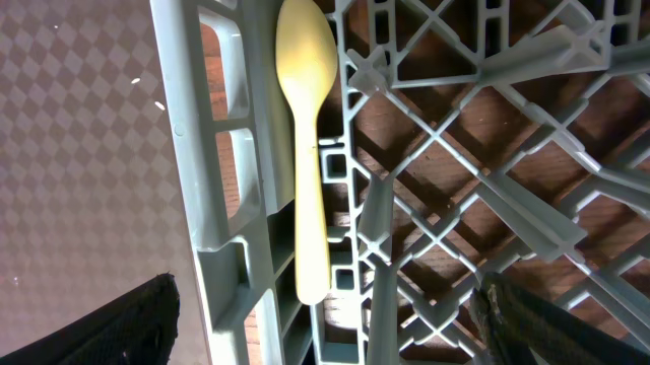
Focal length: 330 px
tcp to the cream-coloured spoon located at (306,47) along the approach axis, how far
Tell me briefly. The cream-coloured spoon located at (306,47) is 8.7 centimetres ahead.
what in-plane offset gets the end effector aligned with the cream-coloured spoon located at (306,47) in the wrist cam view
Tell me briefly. The offset is 0.8 centimetres left and 6.5 centimetres up.
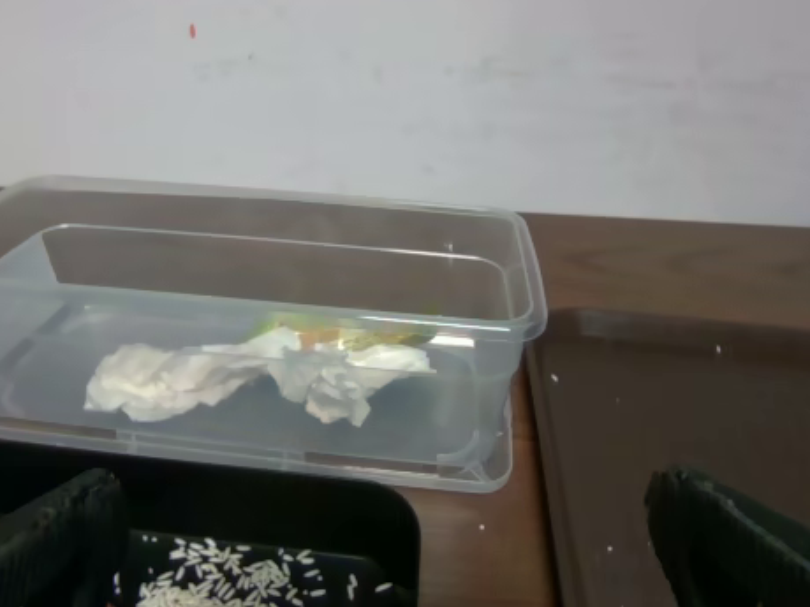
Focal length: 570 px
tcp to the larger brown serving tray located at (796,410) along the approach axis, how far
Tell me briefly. The larger brown serving tray located at (796,410) is 22.1 centimetres ahead.
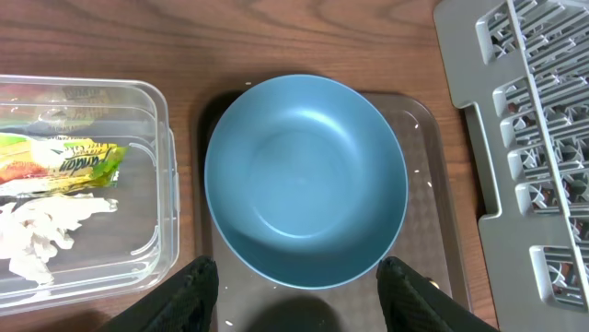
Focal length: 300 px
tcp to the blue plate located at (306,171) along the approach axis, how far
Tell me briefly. The blue plate located at (306,171) is 22.2 centimetres ahead.
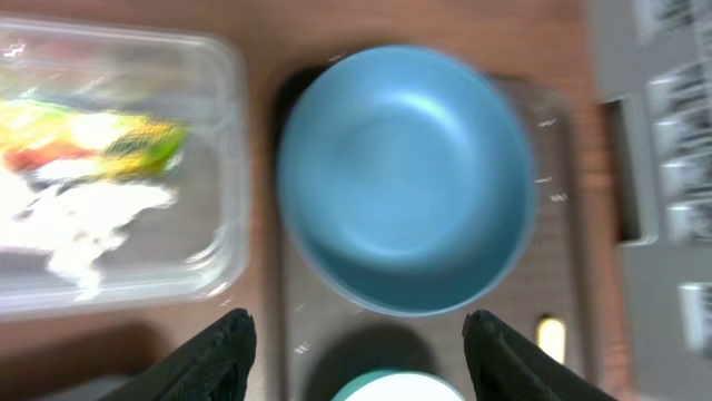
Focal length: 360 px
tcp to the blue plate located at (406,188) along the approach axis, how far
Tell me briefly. The blue plate located at (406,188) is 21.9 centimetres ahead.
